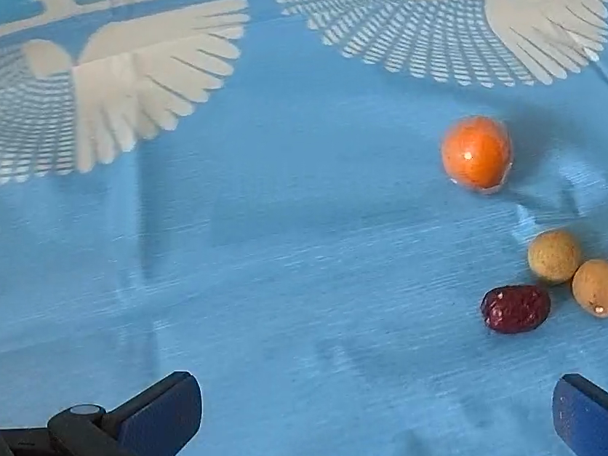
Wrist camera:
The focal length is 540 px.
1. I'm curious, is the wrinkled dark red date at (519, 308) wider than 1 cm?
a) Yes
b) No
a) Yes
2. Should the small pale round fruit at (600, 291) be moved right or left so that it lands in the horizontal middle of the photo?
a) left
b) right
a) left
3. Hey, how would you shift the wrinkled dark red date at (519, 308) so it ends up where the small pale round fruit at (600, 291) is? Use the camera's left/right, up/down and forward/back.
a) 4.0 cm to the left, then 0.6 cm up, then 0.3 cm forward
b) 4.0 cm to the right, then 0.6 cm up, then 0.3 cm forward
b) 4.0 cm to the right, then 0.6 cm up, then 0.3 cm forward
